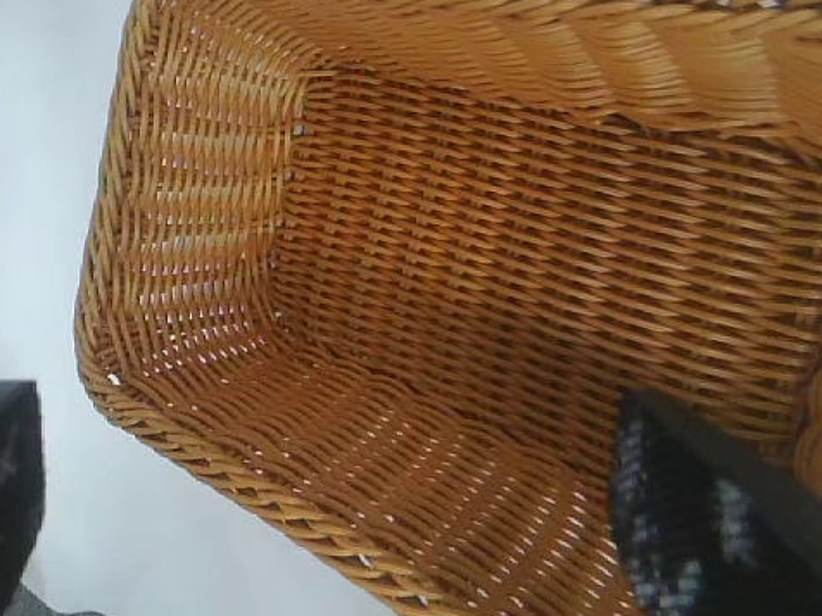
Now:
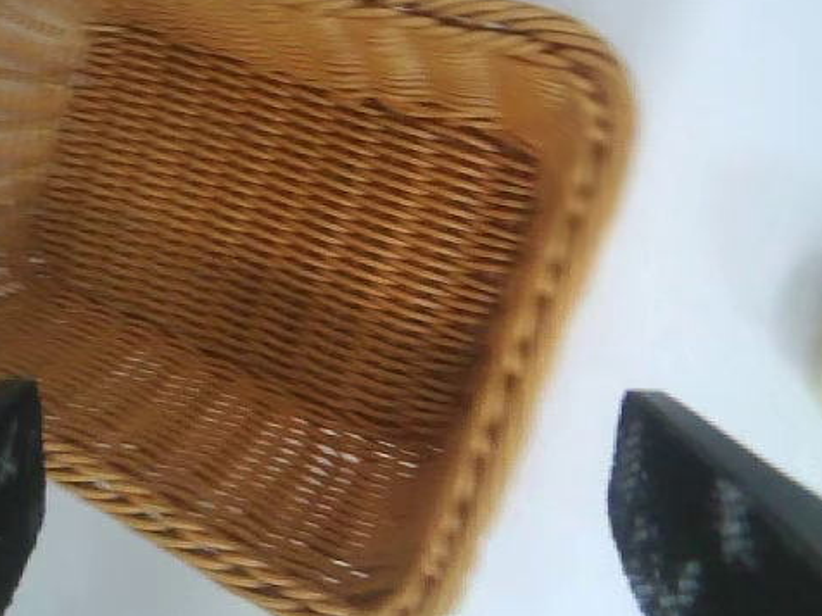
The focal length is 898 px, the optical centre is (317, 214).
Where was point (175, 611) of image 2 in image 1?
out of view
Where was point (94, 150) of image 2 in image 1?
[321, 199]
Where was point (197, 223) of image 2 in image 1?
[435, 269]
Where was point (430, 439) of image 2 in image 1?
hidden
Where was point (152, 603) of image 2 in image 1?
out of view
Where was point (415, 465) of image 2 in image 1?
hidden
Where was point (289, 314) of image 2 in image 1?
[544, 369]
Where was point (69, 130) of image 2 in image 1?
[296, 179]
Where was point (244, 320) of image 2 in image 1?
[493, 375]
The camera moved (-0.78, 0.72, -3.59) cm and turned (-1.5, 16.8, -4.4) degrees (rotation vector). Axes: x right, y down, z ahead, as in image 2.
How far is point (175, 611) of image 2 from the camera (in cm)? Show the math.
Same point in image 1: out of view, so can't triangulate
Depth by eye ≈ 39.5 cm
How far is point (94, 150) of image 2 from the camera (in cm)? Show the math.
Same point in image 1: (321, 199)
Lens distortion: small
With the camera's turn undone = (321, 199) rotated by (1.5, -16.8, 4.4) degrees = (53, 164)
Shift in x = 53 - 94 = -41 px
Pixels from centre = 53 - 317 = -264 px
Depth = (focal length × move right - pixels from centre × move ahead) / shift = (898 × (-0.78) - (-264) × (-3.59)) / (-41) = (-700.44 - 947.76) / (-41) = -1648.2 / (-41) = 40.2 cm
